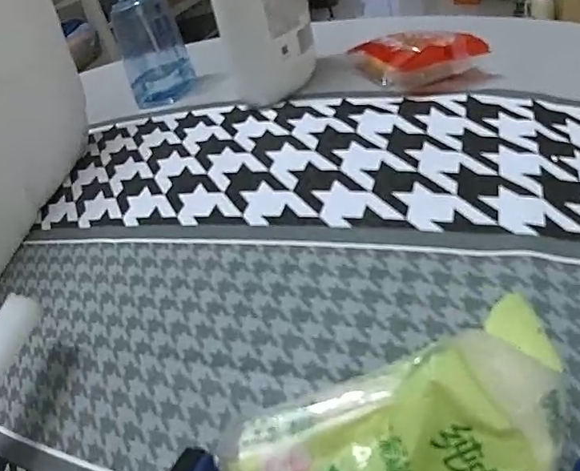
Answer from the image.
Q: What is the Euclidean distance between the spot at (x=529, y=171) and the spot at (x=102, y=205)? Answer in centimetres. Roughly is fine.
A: 22 centimetres
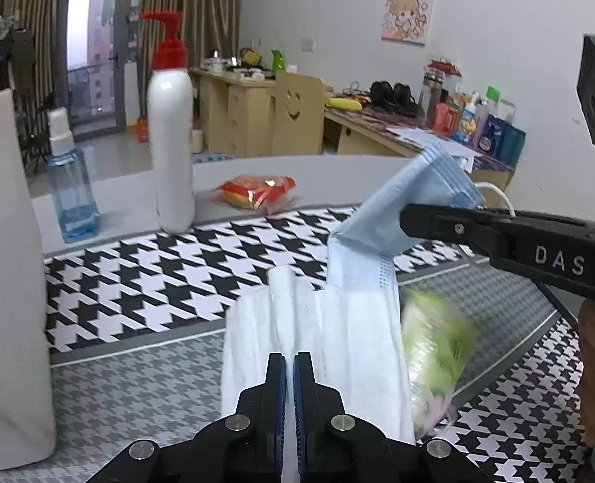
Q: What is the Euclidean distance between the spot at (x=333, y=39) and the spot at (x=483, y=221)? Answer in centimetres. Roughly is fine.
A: 202 centimetres
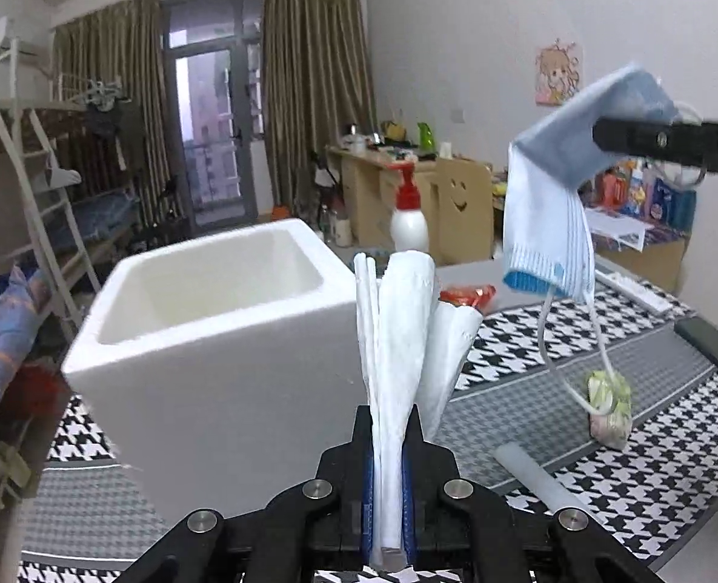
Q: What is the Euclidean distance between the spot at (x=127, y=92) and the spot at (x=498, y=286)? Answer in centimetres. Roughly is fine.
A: 387 centimetres
